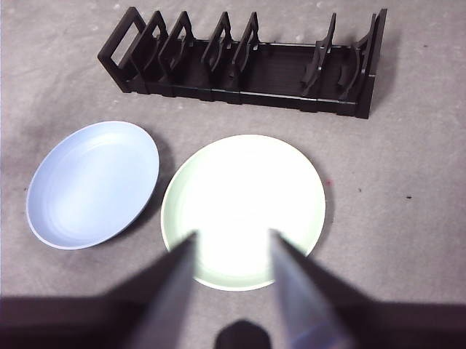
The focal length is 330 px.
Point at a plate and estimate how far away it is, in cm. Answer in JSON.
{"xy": [92, 185], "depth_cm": 48.3}
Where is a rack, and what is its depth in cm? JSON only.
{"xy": [322, 75], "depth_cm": 47.6}
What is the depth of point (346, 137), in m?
0.431
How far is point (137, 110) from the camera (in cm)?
53.7
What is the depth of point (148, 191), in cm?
44.2
